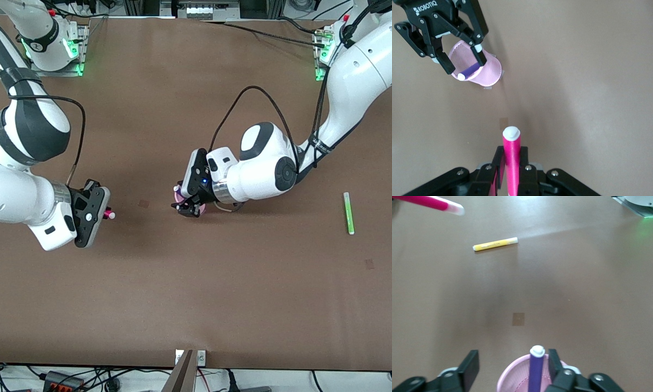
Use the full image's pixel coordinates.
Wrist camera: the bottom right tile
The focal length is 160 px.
Query: Sideways and up-down adjustment to point the claw at the yellow pen near (495, 244) in mm?
Result: 75 mm left, 187 mm up
Query: Work out how far left or right the purple pen near (536, 372) is from the claw. Answer in mm.
Result: 23 mm right
Query: Project the fingertip-to-yellow pen near (495, 244) vector onto the approach axis: how long is it in mm?
Result: 323 mm
Query: Report the depth value at the purple pen near (536, 372). Answer in mm.
Result: 163 mm
